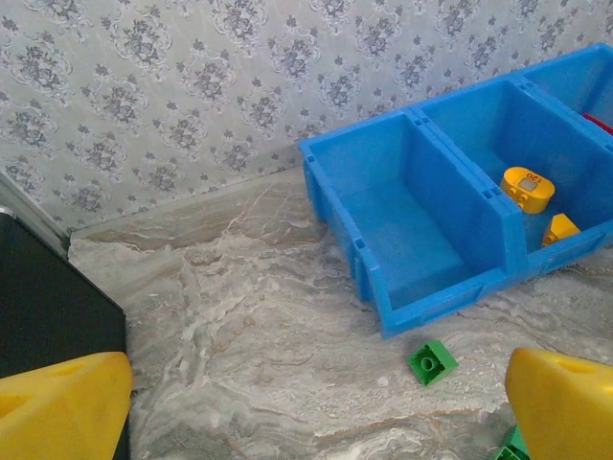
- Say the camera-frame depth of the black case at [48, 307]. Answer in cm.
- 31 centimeters.
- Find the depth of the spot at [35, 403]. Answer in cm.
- 7 centimeters.
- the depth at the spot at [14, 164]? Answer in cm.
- 49 centimeters.
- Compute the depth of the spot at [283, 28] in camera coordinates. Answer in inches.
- 18 inches.
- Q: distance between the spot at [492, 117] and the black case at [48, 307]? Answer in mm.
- 571 millimeters.
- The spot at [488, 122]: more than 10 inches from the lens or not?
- Yep.
